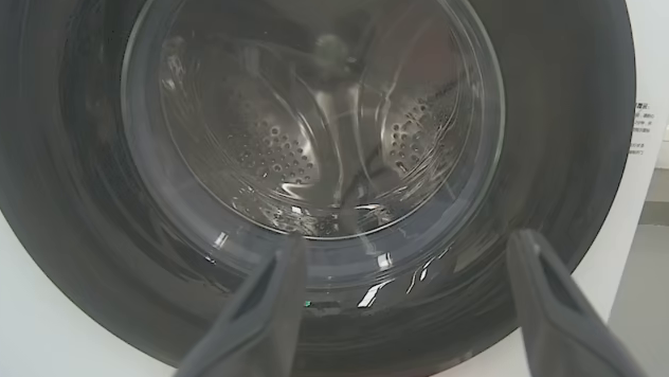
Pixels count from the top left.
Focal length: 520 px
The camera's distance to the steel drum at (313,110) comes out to 47 cm.
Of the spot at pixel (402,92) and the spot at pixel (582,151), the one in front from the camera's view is the spot at pixel (582,151).
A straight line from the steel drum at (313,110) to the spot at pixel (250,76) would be 6 cm long.
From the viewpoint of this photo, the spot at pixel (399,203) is 49 cm away.
